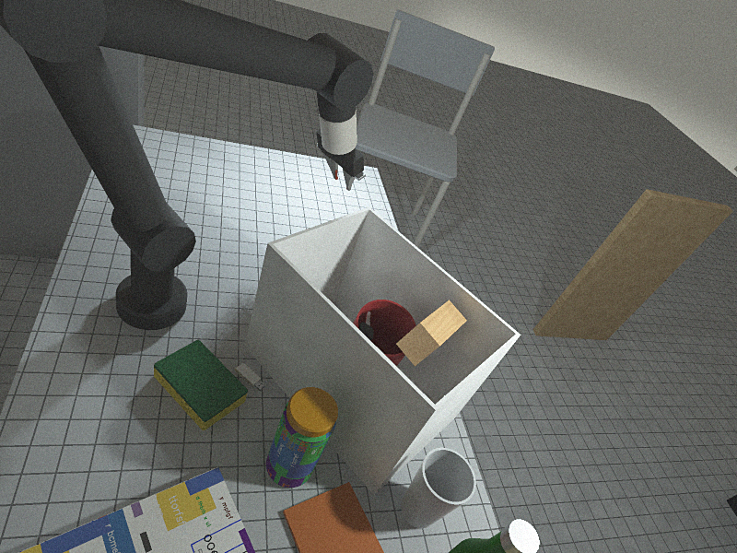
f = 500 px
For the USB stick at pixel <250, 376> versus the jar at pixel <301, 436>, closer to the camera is the jar.
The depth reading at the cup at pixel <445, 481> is 26.3 in.
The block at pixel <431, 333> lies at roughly 24.9 in from the camera.
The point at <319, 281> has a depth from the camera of 32.2 in.
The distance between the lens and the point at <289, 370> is 28.3 in.
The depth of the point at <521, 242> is 104.0 in.
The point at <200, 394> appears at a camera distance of 26.6 in.
